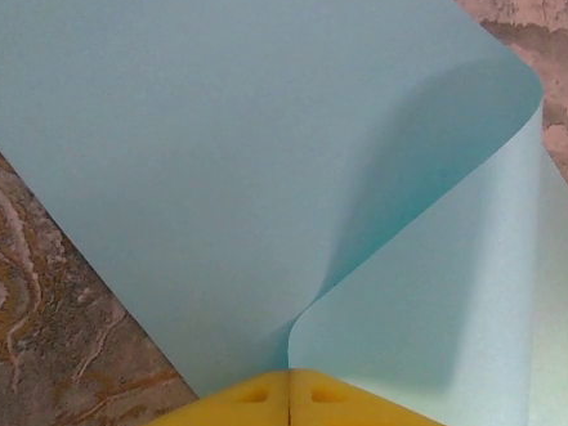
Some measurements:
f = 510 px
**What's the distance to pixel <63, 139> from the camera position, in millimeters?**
86 millimeters

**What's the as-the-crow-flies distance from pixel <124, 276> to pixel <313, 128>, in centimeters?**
4.6 centimeters

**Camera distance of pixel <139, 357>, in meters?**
0.087 meters

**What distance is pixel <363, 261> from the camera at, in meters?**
0.104 meters

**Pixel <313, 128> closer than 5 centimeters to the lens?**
no

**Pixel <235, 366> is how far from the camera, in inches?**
3.7 inches

